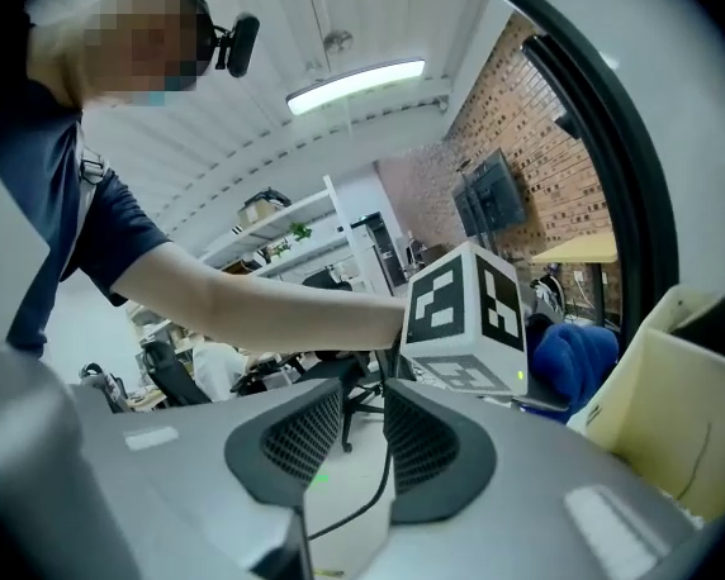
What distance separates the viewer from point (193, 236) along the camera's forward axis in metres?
2.19

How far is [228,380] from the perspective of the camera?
41.74 inches

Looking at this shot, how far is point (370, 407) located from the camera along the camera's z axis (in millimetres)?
1216

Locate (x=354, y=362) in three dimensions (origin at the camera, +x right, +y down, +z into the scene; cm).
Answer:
(-5.3, 47.2, 119.9)

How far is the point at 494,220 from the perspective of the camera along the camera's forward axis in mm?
1640

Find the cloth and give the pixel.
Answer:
(577,361)

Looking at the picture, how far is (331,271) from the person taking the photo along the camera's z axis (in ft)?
4.88

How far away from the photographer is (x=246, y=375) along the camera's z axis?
112.3cm

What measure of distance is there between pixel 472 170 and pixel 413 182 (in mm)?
1946

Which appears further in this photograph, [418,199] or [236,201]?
[418,199]

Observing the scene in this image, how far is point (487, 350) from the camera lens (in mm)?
81

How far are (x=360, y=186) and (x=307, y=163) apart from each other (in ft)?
11.29

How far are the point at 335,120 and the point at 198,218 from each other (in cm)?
215.3

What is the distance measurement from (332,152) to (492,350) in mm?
2526

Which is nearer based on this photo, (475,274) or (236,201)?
(475,274)

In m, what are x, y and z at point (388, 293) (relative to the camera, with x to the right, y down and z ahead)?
(0.388, 0.047, 2.855)

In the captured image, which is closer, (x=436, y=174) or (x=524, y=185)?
(x=524, y=185)

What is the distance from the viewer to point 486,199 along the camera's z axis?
1627 mm
